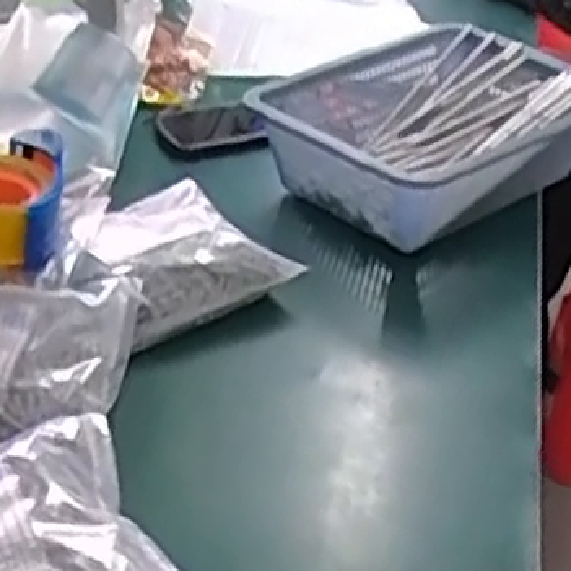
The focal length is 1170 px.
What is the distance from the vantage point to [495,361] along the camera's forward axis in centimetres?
89.3

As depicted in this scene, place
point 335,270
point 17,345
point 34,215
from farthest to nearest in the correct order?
point 335,270 > point 34,215 > point 17,345

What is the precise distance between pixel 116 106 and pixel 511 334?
42.0 cm

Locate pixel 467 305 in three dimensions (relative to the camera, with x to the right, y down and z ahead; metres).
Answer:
(0.149, 0.016, 0.950)

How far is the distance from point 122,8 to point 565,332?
0.933 metres

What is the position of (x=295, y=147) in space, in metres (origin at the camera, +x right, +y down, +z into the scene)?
(0.008, -0.115, 0.974)

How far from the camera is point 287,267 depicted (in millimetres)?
916

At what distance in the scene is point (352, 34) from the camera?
1.387 meters

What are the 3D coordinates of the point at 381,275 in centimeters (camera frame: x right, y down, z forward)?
(8.1, -0.8, 97.9)

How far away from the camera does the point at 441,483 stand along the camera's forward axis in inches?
29.99

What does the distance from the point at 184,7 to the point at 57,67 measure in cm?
26.5

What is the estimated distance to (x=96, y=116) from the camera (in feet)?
3.487

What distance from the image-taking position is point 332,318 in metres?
0.924

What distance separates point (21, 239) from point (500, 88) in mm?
479

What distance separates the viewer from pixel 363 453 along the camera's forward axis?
0.791m

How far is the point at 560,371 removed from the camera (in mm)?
1778

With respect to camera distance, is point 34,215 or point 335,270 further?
point 335,270

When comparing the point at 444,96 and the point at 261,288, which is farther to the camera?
the point at 444,96

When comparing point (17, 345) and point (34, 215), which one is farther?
point (34, 215)

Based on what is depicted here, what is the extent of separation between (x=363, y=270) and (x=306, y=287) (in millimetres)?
95

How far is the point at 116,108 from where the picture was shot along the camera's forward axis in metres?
1.080

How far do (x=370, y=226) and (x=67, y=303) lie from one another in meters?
0.272

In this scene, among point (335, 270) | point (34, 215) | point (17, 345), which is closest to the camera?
point (17, 345)
